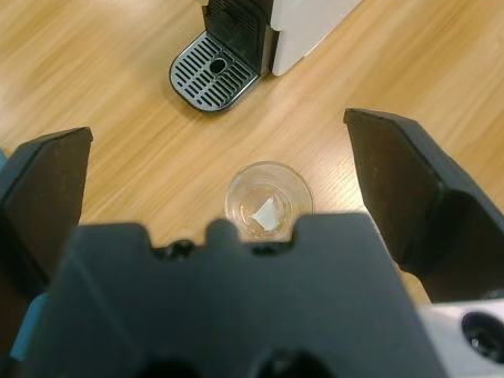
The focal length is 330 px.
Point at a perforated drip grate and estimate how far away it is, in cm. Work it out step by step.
Location: (208, 75)
Edge pixels: (184, 50), (234, 100)
Apparent size = √((234 - 184)² + (100 - 50)²) = 71 px
True size ≈ 8.0 cm
Depth = focal length · true size / apparent size = 330 · 8.0 / 71 = 37.2 cm
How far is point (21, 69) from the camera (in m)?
0.405
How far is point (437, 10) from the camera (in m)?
0.393
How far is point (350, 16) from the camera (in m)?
0.398
